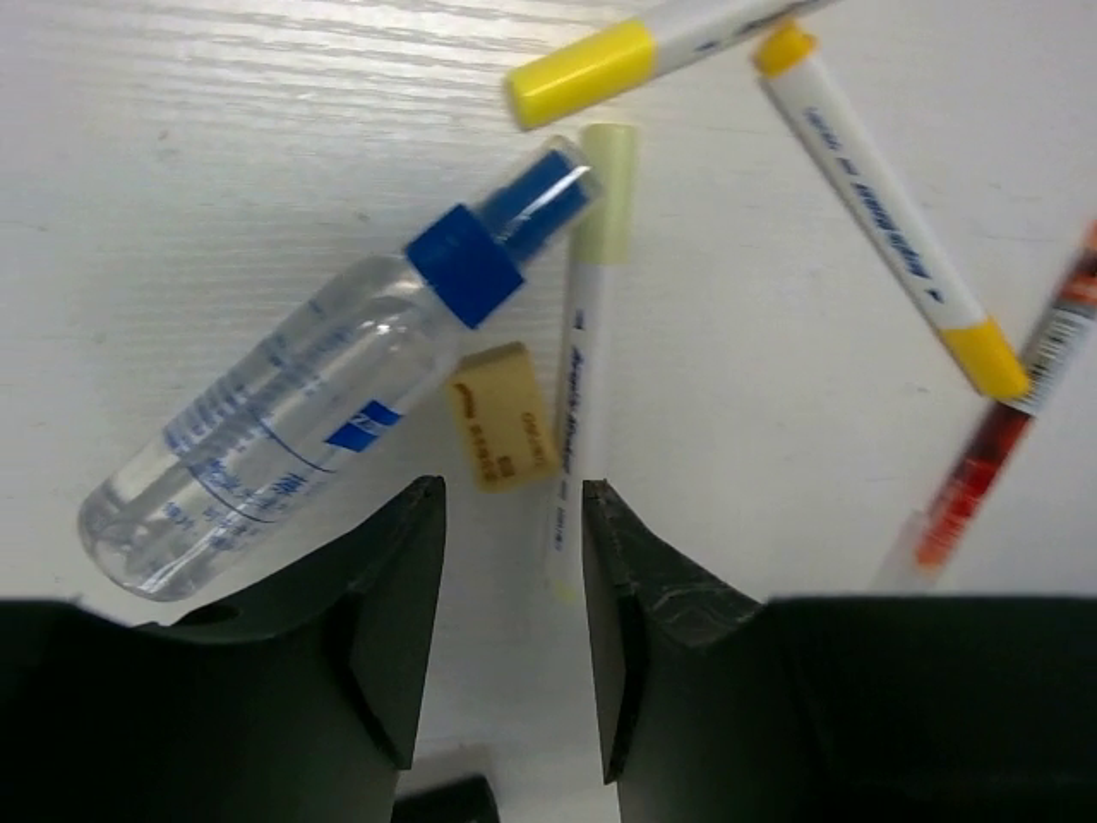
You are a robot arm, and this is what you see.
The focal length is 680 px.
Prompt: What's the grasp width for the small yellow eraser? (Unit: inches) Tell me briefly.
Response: I'd put it at 0.8 in.

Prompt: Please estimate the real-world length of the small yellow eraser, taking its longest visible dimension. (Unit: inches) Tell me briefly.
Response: Best guess, 1.3 in.

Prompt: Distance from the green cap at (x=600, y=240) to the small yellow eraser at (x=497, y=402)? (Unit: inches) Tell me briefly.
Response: 1.8 in

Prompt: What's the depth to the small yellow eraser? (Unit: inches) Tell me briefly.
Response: 6.3 in, roughly.

